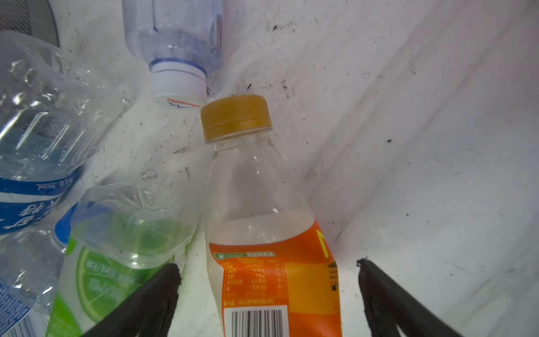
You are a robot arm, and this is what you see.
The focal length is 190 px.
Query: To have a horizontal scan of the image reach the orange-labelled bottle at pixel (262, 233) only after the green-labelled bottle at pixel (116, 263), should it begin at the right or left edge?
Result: left
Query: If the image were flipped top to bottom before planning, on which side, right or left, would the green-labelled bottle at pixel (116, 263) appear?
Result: left
